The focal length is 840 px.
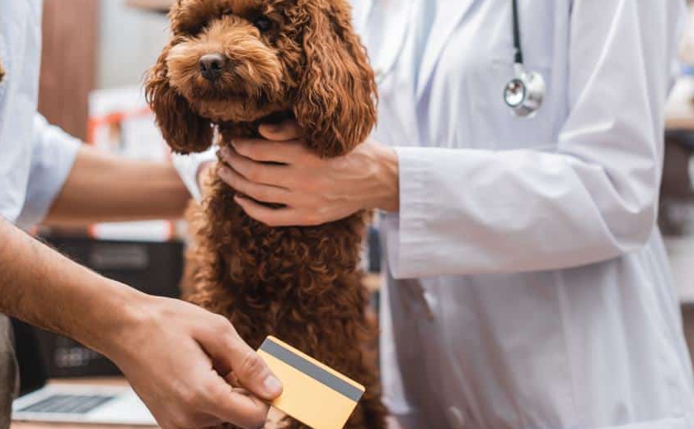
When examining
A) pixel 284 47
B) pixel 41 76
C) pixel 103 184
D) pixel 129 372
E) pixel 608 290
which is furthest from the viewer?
pixel 41 76

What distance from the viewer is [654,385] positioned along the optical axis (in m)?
1.02

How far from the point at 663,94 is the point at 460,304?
0.35m

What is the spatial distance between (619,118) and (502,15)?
0.64 ft

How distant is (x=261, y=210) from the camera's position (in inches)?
34.6

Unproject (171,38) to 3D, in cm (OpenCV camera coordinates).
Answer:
(-19, -19, 93)

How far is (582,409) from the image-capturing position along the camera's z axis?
1000 millimetres

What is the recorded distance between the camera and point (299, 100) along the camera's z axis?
0.85 metres

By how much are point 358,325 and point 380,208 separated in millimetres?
137

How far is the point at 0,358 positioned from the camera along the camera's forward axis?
973mm

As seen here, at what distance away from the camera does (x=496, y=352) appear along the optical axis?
104cm

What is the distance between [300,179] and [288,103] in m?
0.08

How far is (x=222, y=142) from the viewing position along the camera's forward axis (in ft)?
3.02

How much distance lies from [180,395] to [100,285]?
0.12 meters

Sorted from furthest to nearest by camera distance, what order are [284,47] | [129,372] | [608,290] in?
[608,290], [284,47], [129,372]

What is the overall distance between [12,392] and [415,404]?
52 centimetres

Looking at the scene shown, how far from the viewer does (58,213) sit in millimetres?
1307

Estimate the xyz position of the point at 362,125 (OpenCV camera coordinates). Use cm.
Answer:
(2, -9, 88)

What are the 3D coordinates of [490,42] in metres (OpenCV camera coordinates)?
(0.17, -0.21, 1.02)

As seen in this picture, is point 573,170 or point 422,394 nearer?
point 573,170

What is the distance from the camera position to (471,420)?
107 cm

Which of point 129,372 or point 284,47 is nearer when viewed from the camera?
point 129,372

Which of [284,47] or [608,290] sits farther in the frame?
[608,290]
